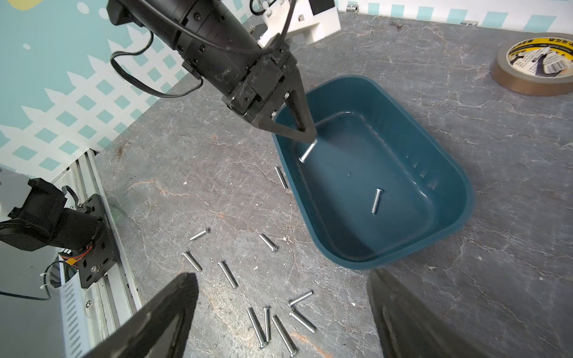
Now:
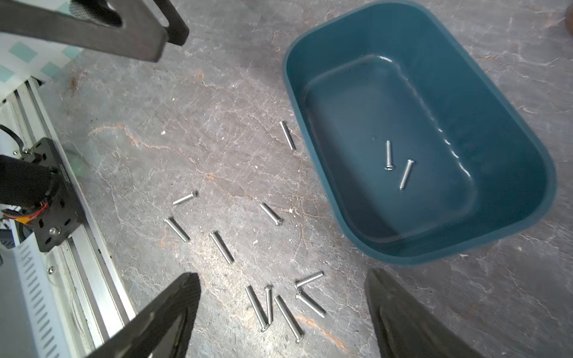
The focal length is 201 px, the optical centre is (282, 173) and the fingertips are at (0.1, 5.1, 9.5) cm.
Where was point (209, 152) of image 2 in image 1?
[220, 195]
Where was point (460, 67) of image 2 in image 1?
[399, 117]
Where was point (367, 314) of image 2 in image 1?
[352, 328]
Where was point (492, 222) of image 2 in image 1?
[437, 230]
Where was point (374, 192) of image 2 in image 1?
[351, 218]
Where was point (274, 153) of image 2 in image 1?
[271, 192]
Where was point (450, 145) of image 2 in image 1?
[409, 175]
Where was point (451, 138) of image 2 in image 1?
[409, 169]
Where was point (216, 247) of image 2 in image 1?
[224, 274]
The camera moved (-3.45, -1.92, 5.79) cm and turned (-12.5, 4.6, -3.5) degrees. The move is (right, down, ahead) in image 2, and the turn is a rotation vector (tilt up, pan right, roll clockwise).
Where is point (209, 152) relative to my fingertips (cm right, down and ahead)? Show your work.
In image 1: (220, 195)
Lens distortion: small
With the camera's turn undone = (220, 195) rotated by (12.5, -4.6, 3.5) degrees = (202, 147)
Parallax in x = 202 - 209 = -7 px, too small to triangulate
Estimated depth ≈ 29.4 cm
Right of the camera ≈ -10.6 cm
Down from the camera ≈ -2.9 cm
Offset = (right, down, depth) - fingertips = (-10.6, -2.9, 29.4) - (0.1, 5.1, 9.5) = (-10.7, -8.0, 19.9) cm
If I closed now, would that point be between the fingertips? no
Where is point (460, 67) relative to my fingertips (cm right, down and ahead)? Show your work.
In image 1: (399, 117)
Lens distortion: small
With the camera's turn undone = (399, 117) rotated by (12.5, -4.6, 3.5) degrees = (392, 77)
Parallax in x = 392 - 460 = -68 px
Pixels from centre = 392 - 282 = 110 px
Depth = (focal length · move right - pixels from centre · move ahead) / parallax = (201 · (-3.45) - 110 · 5.79) / (-68) = (-693.45 - 636.9) / (-68) = -1330.35 / (-68) = 19.6 cm
Right of the camera ≈ 17.5 cm
Down from the camera ≈ -9.7 cm
Offset = (right, down, depth) - fingertips = (17.5, -9.7, 19.6) - (0.1, 5.1, 9.5) = (17.4, -14.8, 10.1) cm
If I closed now, would that point be between the fingertips? no
